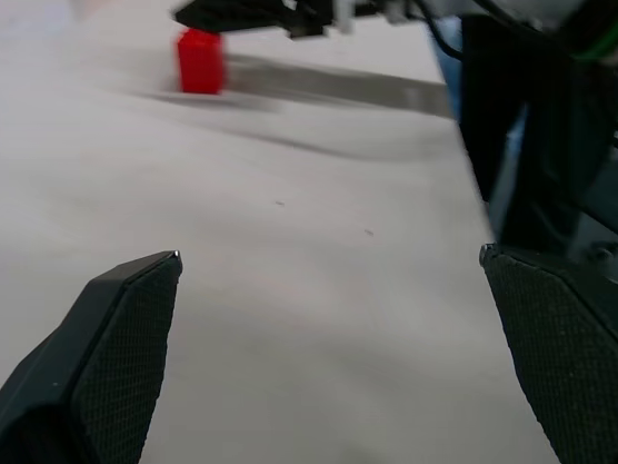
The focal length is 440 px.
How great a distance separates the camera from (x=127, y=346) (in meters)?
0.069

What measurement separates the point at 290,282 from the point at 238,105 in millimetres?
172

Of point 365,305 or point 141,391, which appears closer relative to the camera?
point 141,391

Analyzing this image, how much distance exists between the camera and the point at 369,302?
17.8cm

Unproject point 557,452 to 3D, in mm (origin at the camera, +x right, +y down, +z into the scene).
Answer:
(42, 37, 73)

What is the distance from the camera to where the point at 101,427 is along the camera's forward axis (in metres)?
0.061

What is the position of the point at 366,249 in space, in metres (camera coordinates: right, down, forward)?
(0.026, 0.008, 0.204)

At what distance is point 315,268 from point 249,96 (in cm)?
18.0

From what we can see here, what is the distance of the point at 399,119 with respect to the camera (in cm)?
30.9

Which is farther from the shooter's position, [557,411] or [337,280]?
[337,280]

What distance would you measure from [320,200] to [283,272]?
5.7 cm

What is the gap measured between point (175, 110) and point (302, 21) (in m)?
0.105

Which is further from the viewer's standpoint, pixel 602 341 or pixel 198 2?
pixel 198 2

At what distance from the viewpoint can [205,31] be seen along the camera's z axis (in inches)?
12.09

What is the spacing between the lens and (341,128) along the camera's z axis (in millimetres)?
293

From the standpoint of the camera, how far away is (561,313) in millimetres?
73

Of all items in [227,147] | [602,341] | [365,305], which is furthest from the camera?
[227,147]

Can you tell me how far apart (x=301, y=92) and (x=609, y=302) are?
0.953ft

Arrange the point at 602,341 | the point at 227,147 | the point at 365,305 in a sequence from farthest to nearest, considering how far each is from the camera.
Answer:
the point at 227,147 → the point at 365,305 → the point at 602,341

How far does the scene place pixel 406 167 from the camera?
26.2cm

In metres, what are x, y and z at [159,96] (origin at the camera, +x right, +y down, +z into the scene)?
(-0.106, -0.097, 0.310)

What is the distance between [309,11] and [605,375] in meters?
0.288

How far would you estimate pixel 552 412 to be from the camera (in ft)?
0.245
